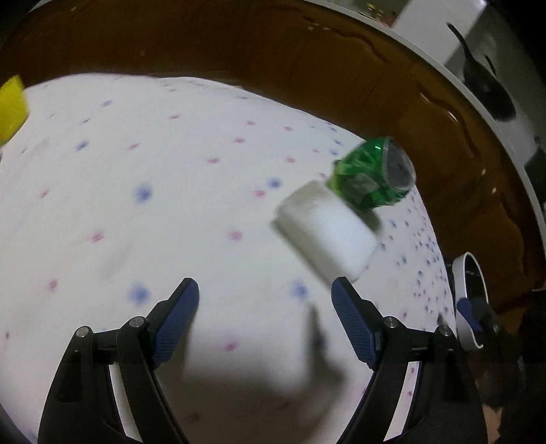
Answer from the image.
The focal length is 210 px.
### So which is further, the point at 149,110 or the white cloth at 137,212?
Probably the point at 149,110.

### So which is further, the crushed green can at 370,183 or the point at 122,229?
Probably the crushed green can at 370,183.

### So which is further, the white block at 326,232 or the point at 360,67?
Probably the point at 360,67.

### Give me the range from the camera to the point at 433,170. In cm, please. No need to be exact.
Its depth is about 51 cm.

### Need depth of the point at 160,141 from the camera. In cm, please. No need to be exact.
16 cm, roughly.

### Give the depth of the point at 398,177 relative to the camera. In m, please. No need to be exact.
It's about 0.14 m away.

